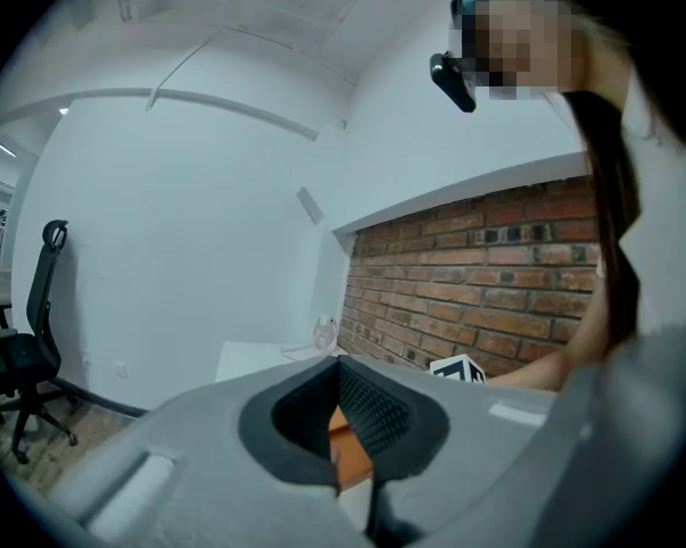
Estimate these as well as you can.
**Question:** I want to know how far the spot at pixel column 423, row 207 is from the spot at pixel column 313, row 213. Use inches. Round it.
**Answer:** About 27 in, straight-line.

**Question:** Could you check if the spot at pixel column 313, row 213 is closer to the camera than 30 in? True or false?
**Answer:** false

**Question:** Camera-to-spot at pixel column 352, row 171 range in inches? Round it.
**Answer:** The depth is 35 in.

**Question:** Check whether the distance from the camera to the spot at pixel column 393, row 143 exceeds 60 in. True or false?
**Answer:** false

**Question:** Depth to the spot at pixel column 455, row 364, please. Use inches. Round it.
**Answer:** Close to 8 in.

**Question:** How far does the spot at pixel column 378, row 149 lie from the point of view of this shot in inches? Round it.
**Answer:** 28 in or so.

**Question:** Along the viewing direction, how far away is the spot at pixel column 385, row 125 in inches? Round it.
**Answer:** About 27 in.

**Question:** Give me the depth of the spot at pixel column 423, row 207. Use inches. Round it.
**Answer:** Looks like 22 in.

